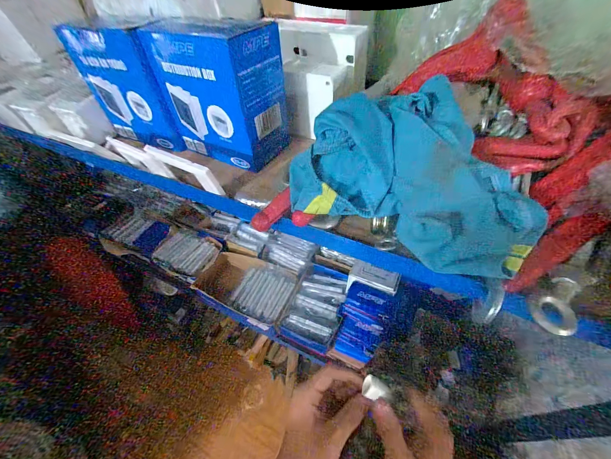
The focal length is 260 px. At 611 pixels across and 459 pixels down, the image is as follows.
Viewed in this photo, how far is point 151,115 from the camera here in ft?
1.337

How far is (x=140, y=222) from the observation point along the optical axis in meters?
0.960

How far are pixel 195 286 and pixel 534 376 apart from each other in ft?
2.850

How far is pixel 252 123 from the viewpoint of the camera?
34.1 centimetres

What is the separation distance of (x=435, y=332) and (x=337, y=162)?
51.4 cm

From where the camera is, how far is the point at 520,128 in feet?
0.939

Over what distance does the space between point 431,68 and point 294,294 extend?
0.607 metres

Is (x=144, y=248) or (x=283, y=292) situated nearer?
(x=283, y=292)

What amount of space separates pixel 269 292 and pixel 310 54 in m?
0.590

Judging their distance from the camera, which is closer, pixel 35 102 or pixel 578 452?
pixel 35 102

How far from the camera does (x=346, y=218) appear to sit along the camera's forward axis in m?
0.307

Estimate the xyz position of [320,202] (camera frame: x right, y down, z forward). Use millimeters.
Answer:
(16, -27, 261)

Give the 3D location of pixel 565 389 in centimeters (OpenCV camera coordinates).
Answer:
(50.1, 30.8, 50.1)

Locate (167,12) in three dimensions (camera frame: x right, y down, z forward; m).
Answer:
(-0.206, -0.324, 0.390)

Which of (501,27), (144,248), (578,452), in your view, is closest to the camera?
(501,27)

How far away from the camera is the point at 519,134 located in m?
0.288

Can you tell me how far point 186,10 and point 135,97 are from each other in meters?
0.149

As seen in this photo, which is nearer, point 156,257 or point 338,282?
point 338,282

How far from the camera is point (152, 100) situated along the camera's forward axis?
390mm

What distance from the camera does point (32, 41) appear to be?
1.704ft

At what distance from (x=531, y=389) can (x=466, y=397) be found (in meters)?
0.123

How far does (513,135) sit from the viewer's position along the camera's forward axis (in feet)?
0.958

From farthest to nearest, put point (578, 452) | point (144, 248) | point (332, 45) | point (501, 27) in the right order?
point (144, 248)
point (578, 452)
point (332, 45)
point (501, 27)
